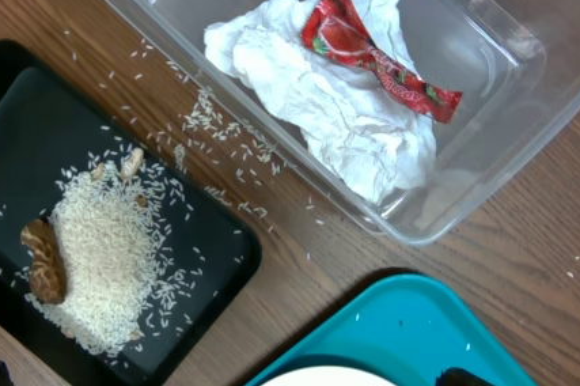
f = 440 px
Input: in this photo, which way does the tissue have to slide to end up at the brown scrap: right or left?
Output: Left.
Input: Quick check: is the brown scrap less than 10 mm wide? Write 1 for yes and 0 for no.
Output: 0
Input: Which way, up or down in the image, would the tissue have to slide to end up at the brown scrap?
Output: Down.
